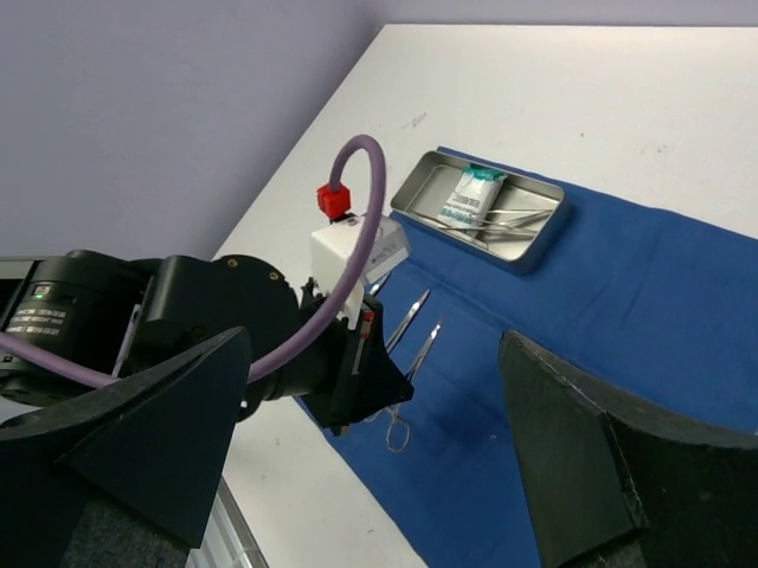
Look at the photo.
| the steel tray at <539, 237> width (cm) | 9.0 |
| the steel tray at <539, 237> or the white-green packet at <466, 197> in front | steel tray |
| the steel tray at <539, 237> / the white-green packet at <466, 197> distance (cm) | 10.6 |
